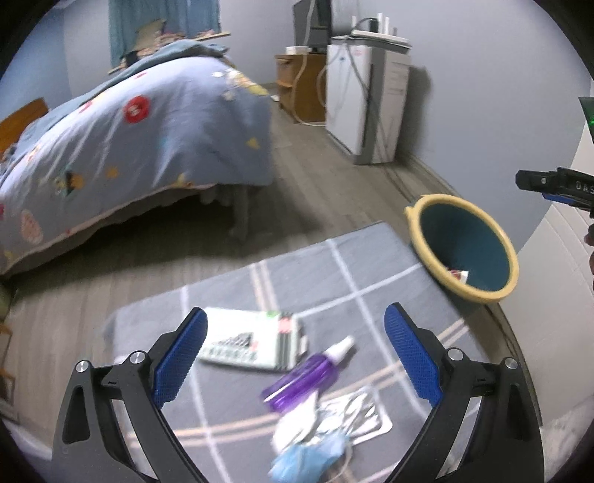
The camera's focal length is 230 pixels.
Could you work out the distance between the surface at (436,132) and the wooden cabinet at (300,86)?

around 89.8 cm

If you measured straight from the white printed box at (252,343) to the silver foil wrapper at (356,412) with a ruler, what would you get?

around 15.0 cm

Where along the depth axis is the grey checked mat at (371,282), counting from the camera?

around 32.7 cm

Camera distance of the blue patterned duvet at (141,137)?

around 43.4 cm

What depth would a depth sensor at the camera report for the purple spray bottle at (308,373)?

around 22.5 cm

How far into the scene is the silver foil wrapper at (356,412), counting from the camera?

around 20.1 cm

how far behind the white printed box at (252,343), depth-wise, is the wooden cabinet at (300,86)?

around 94.7 cm

Distance from the grey checked mat at (371,282) to the surface at (469,260)?

around 33.9 cm

